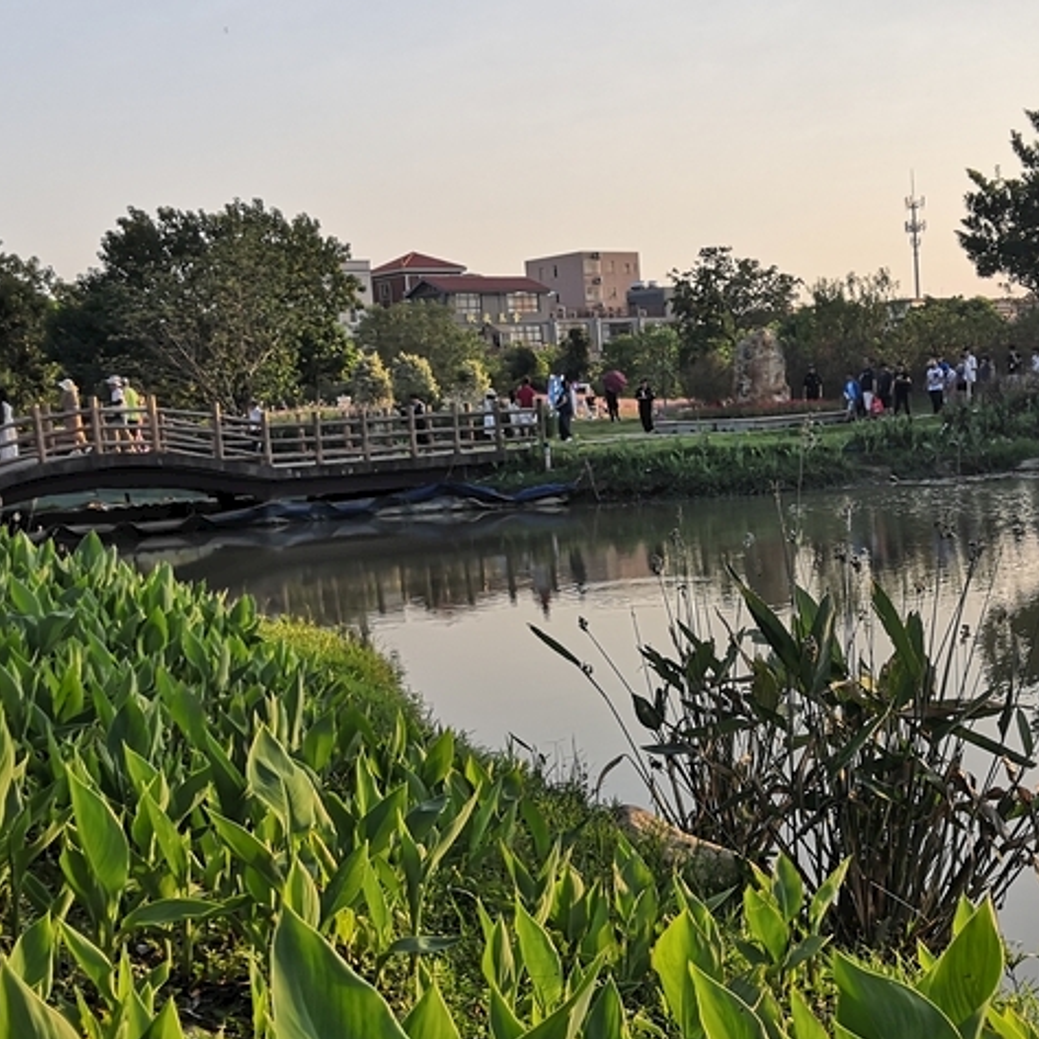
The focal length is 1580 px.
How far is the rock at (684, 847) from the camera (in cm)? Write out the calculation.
Endpoints: (622, 804), (730, 887)
Actual size ≈ 34.2 cm
Size in pixels = √((730 − 622)² + (887 − 804)²) = 136 px
Depth = focal length × actual size / size in pixels = 1580 × 34.2 / 136 = 397.3 cm
